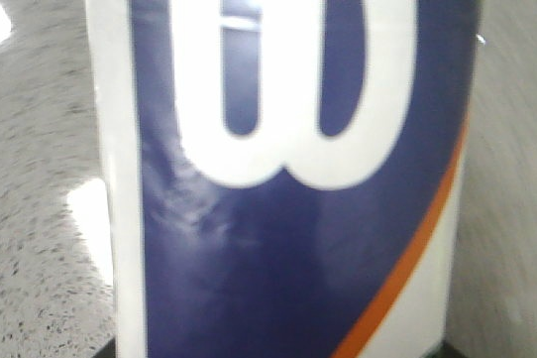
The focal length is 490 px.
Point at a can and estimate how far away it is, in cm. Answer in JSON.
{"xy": [281, 138], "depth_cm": 6.2}
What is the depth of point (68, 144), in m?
0.244
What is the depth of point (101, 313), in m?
0.229
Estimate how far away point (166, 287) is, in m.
0.068
